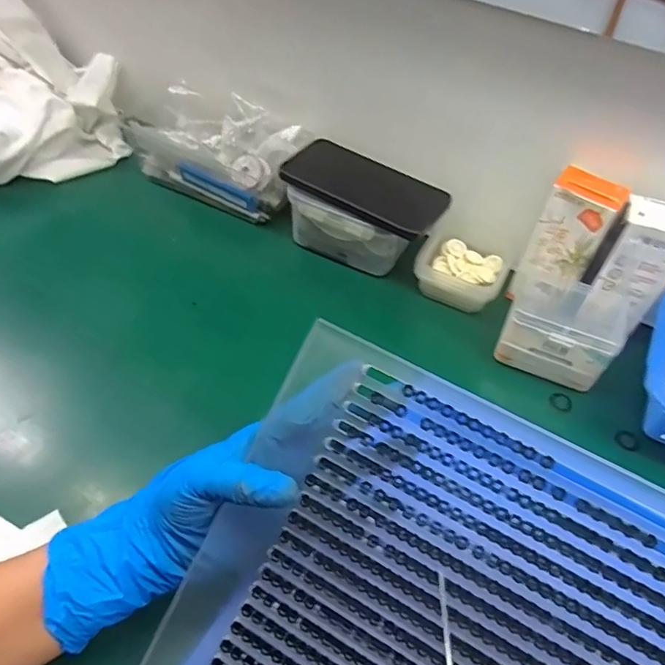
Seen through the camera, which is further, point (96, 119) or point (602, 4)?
point (602, 4)

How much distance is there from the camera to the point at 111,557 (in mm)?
285

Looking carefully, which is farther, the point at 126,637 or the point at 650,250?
the point at 650,250

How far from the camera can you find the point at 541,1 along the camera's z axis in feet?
5.213

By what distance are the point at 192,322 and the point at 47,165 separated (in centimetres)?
23.2

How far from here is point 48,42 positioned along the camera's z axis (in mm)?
676

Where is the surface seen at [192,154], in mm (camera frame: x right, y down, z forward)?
(-143, -180, 563)

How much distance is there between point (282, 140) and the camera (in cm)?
56.3

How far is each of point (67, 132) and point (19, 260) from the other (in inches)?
6.31

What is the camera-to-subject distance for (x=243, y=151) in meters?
0.602

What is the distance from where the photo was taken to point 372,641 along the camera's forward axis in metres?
0.244

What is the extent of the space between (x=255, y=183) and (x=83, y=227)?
0.658 feet

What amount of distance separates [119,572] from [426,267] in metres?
0.368

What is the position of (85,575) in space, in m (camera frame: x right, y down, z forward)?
(-0.133, 0.132, 0.283)

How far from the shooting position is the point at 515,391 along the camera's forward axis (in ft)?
1.526

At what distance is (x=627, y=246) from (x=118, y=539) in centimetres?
42.5

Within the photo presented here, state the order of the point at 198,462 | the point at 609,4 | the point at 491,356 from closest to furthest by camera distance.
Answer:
the point at 198,462, the point at 491,356, the point at 609,4

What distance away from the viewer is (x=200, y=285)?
2.113ft

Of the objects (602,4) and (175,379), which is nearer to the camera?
(175,379)

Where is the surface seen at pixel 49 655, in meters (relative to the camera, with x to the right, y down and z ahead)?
(-0.155, 0.177, 0.283)

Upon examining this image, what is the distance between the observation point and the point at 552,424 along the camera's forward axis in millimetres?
443

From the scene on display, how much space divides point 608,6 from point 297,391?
1.817 m

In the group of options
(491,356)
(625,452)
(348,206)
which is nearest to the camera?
(625,452)
